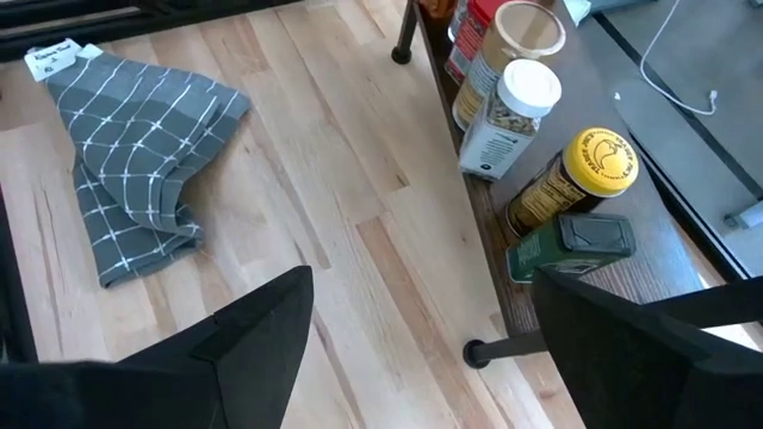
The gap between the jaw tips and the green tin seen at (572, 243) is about 18.7 cm.
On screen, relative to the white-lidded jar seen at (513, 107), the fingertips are lower.
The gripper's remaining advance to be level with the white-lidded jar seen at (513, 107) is 19.4 cm.
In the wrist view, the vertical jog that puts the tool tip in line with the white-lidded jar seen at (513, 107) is 3.1 cm up.
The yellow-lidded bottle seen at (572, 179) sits 19.8 cm from the gripper's fingertips.
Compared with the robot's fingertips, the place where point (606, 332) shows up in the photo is lower.
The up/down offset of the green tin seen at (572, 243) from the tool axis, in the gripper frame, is 5.2 cm down.
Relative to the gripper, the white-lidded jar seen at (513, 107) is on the right.
